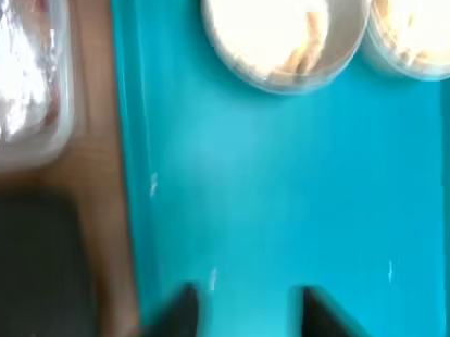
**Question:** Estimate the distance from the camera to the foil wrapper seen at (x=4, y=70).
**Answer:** 22.2cm

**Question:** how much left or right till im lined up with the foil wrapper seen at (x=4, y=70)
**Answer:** 15.6cm left

